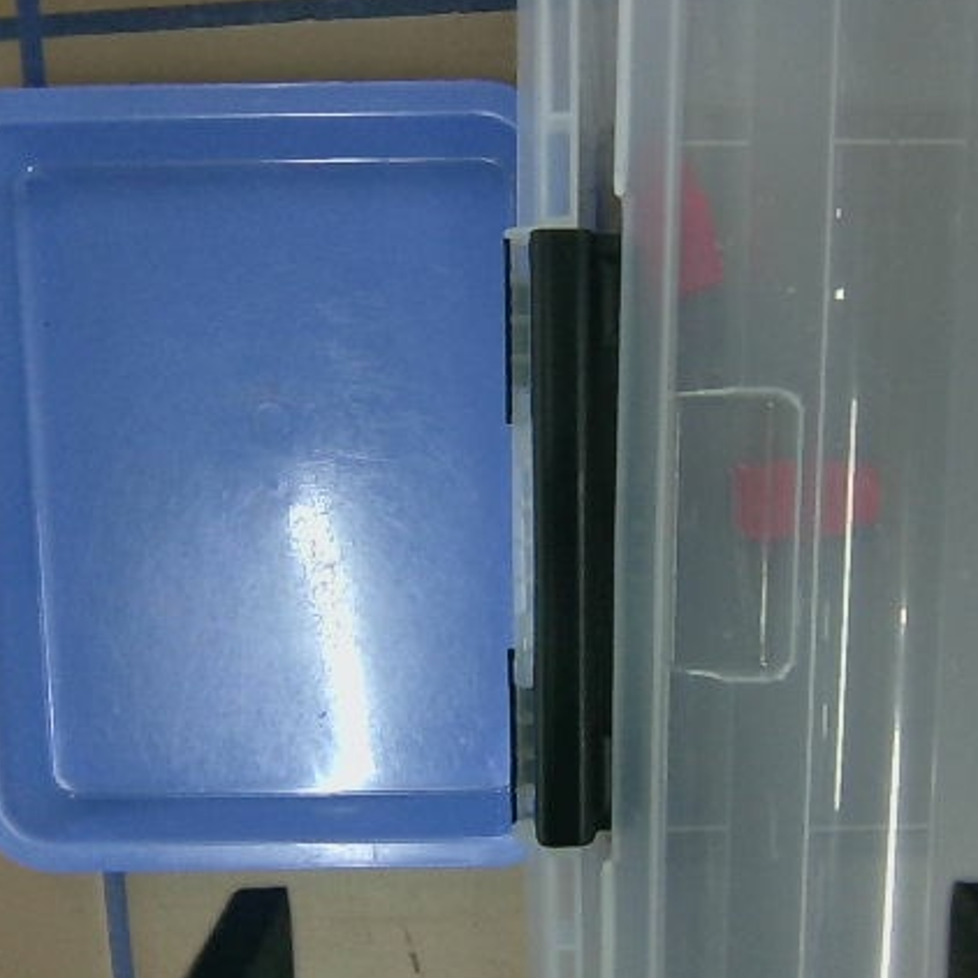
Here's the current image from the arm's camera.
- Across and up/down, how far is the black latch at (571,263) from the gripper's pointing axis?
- Left: 0.005 m, then up: 0.111 m.
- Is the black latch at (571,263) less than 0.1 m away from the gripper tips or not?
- No.
